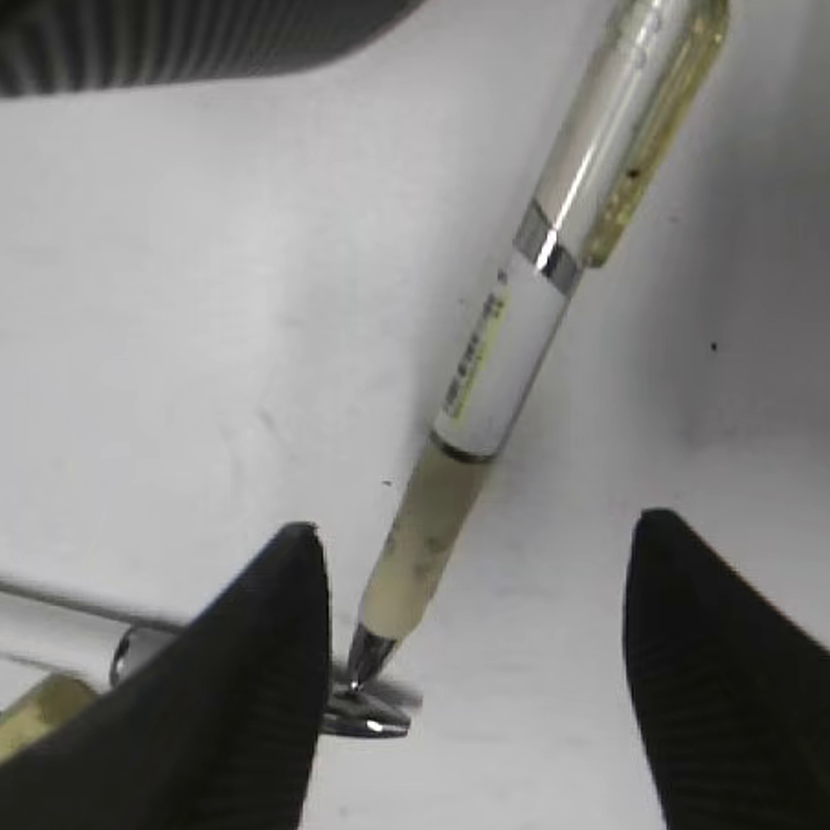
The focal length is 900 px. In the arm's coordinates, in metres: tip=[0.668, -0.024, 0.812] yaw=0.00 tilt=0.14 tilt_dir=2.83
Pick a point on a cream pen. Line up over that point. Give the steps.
Cream pen: at (538, 338)
Spot straight below the gripper: (501, 470)
Error right in the picture ≈ 0.006 m
Error up in the picture ≈ 0.023 m
Picture right, in the arm's axes = (cos(yaw), sin(yaw)) = (cos(0.00), sin(0.00)) = (1.000, 0.000)
Picture up, in the arm's axes = (-sin(yaw), cos(yaw)) = (0.000, 1.000)
Move = error right · picture right + error up · picture up = 0.006 · (1.000, 0.000) + 0.023 · (0.000, 1.000) = (0.006, 0.023) m
Target = tip + move = (0.668, -0.024) + (0.006, 0.023) = (0.674, -0.001) m
Length of the move = √(0.006² + 0.023²) = 0.024 m
Lined up already (within 0.02 m)? 0.024 ≥ 0.02, so no
